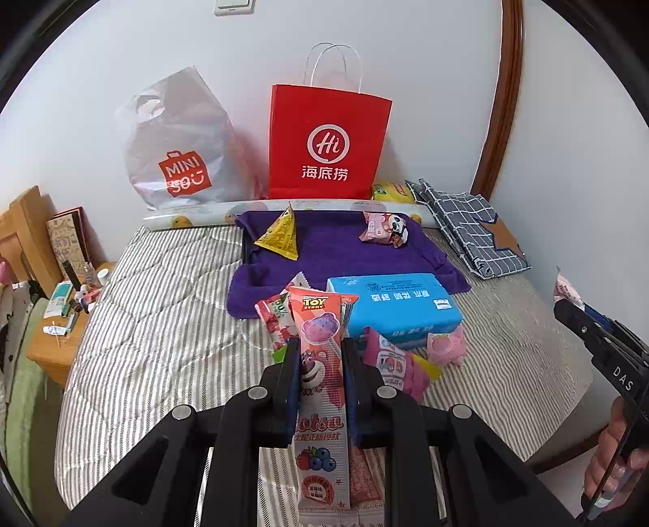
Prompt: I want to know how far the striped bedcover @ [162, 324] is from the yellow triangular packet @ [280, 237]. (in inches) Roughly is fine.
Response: around 9 in

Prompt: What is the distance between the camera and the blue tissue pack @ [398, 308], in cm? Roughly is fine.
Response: around 26 cm

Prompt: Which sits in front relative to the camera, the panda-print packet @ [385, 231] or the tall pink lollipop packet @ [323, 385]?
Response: the tall pink lollipop packet

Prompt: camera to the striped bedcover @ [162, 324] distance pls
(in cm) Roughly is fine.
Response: around 27 cm

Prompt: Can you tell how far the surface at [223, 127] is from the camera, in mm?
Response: around 357 mm

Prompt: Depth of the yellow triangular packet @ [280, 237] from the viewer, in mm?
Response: around 381 mm

